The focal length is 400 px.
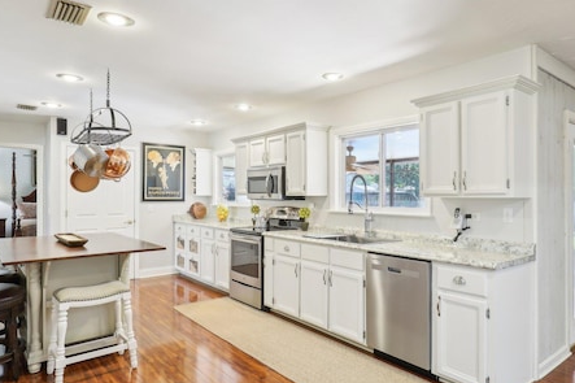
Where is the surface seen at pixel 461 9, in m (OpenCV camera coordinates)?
(1.06, -1.10, 2.36)

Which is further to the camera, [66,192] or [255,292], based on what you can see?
[66,192]

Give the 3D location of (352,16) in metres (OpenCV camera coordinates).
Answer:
(0.42, -1.11, 2.51)

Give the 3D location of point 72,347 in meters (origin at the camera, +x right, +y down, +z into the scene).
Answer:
(-1.71, 1.25, 3.33)

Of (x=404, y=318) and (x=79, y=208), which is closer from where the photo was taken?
(x=404, y=318)

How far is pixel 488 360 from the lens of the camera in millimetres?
2446

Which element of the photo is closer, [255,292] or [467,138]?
[467,138]

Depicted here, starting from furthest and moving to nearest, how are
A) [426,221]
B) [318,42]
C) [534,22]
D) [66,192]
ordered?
[66,192] > [426,221] > [318,42] > [534,22]

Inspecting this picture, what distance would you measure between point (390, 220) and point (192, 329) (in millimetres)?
2252

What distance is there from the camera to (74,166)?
11.8 ft

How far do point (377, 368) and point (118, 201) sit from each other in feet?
16.3

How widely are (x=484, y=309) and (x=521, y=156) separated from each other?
112 cm

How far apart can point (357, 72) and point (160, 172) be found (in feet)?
14.1

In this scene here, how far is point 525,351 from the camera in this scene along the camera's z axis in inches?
107

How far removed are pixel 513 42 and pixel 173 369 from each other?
354cm

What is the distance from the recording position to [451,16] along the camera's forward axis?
2451mm

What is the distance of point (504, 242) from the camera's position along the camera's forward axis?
2964 millimetres

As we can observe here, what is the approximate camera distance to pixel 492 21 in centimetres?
250

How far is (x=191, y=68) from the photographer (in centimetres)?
365

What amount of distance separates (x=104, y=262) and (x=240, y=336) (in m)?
1.38

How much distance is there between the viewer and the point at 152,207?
6.77 m

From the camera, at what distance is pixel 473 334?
8.28ft

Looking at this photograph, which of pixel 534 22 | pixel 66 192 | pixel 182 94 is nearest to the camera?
pixel 534 22
